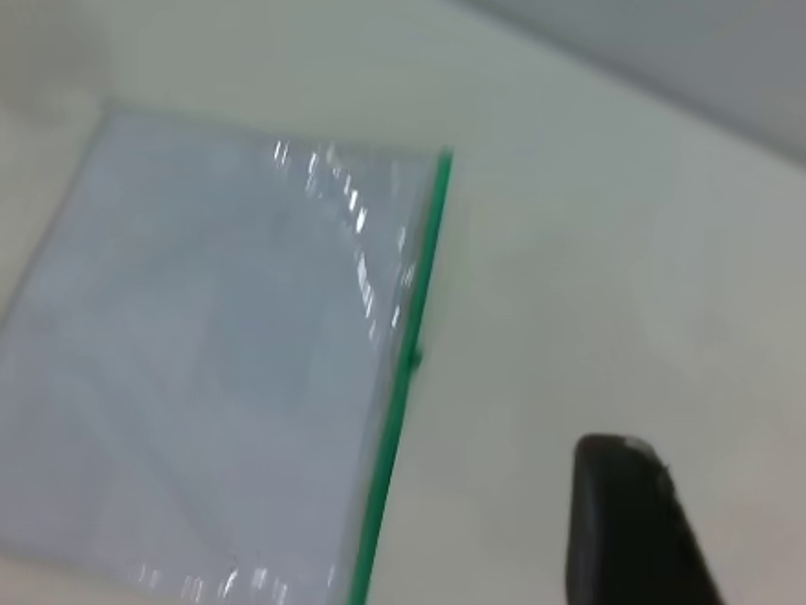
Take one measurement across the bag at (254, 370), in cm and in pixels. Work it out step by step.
Real span ≈ 23.7 cm
Endpoints: (1, 318), (401, 401)
Apparent span = √((401 - 1)² + (401 - 318)²) = 409 px
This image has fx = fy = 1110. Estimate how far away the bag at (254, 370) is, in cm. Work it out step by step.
Depth = focal length × real span / apparent span = 1110 × 23.7 / 409 = 64.3 cm
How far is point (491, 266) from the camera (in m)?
0.680
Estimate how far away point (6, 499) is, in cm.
58.7
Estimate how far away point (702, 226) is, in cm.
71.3
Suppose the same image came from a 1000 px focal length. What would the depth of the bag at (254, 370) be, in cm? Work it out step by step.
Depth = focal length × real span / apparent span = 1000 × 23.7 / 409 = 57.9 cm
